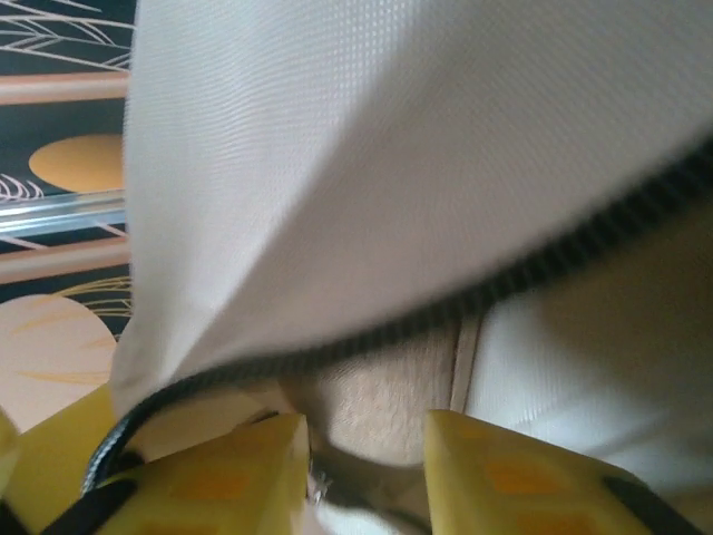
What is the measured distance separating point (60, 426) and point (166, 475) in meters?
0.101

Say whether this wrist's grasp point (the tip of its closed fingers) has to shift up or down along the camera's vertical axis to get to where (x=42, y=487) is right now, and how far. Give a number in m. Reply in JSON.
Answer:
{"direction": "down", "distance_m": 0.033}

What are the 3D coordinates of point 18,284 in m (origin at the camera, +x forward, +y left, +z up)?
(0.636, 0.494, -0.018)

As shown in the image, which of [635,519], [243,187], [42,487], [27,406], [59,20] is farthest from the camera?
[27,406]

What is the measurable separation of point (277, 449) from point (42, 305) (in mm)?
719

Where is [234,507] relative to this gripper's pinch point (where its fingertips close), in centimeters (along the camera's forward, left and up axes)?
(-3.6, 1.8, 0.3)

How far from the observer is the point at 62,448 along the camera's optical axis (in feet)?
0.453

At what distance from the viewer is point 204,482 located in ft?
0.211

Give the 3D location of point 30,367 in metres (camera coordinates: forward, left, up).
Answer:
(0.617, 0.461, -0.135)

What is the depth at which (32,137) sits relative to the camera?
51.0cm

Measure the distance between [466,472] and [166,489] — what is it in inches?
1.73

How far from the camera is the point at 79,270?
0.660 meters

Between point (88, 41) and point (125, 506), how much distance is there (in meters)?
0.475

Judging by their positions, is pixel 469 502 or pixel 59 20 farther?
pixel 59 20

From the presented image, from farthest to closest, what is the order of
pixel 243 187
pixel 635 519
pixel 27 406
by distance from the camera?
pixel 27 406, pixel 243 187, pixel 635 519

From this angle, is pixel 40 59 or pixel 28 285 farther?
pixel 28 285

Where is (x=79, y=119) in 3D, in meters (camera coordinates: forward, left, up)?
(0.500, 0.317, 0.175)

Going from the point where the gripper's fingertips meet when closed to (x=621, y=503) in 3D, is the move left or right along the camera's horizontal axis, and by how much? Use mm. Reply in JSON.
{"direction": "right", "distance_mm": 32}

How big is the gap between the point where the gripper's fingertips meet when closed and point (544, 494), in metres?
0.041

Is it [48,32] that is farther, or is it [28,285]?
[28,285]

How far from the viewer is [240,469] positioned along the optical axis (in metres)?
0.067

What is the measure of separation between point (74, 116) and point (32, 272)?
282mm

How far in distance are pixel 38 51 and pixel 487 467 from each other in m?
0.513

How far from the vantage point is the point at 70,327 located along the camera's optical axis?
0.639 metres

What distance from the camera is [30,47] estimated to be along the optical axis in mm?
394

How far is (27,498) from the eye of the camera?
134 millimetres

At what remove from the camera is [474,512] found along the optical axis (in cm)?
6.0
